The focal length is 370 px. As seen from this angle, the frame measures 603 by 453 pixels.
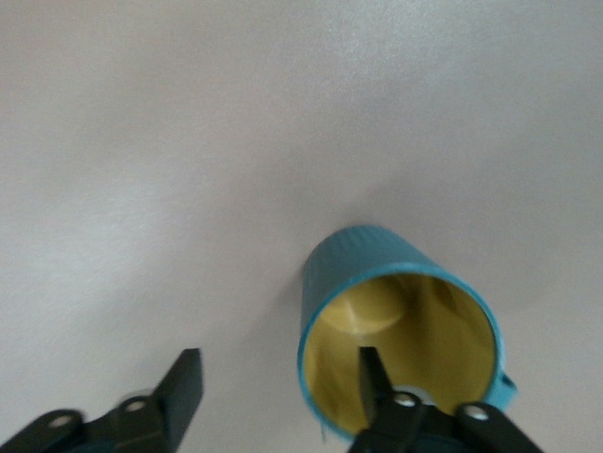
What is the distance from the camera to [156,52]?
8.37 inches

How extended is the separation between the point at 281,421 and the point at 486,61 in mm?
268

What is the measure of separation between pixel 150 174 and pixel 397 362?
0.612 feet

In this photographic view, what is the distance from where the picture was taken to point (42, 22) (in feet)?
0.691

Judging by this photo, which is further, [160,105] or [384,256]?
[160,105]

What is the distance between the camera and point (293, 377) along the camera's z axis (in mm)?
252

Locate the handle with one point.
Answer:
(509, 381)

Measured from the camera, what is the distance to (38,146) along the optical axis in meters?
0.224

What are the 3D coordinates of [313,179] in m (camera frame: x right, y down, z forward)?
(0.006, -0.030, 0.225)

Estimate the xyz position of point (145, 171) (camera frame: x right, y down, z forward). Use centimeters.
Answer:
(-9.8, -3.5, 22.6)

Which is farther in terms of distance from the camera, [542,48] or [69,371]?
[69,371]

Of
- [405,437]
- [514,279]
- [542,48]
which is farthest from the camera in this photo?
[514,279]

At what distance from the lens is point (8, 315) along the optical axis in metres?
0.247

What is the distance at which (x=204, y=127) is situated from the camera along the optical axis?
8.67 inches

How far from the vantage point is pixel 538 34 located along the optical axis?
206 millimetres

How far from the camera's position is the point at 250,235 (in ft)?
0.763

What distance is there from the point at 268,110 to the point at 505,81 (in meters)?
0.140

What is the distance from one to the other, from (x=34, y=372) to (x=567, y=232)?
0.371m
